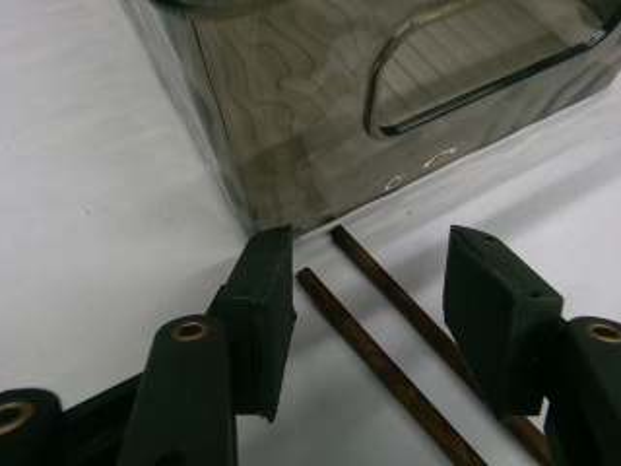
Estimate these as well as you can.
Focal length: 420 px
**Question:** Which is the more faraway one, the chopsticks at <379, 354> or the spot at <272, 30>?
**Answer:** the chopsticks at <379, 354>

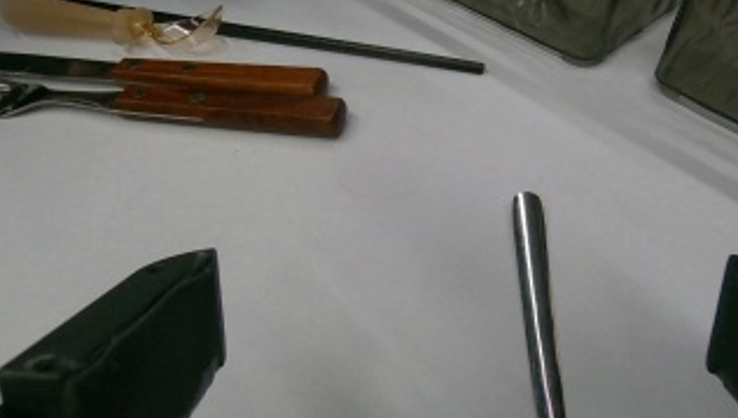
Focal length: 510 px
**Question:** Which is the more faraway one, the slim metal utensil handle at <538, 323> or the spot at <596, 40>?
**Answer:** the spot at <596, 40>

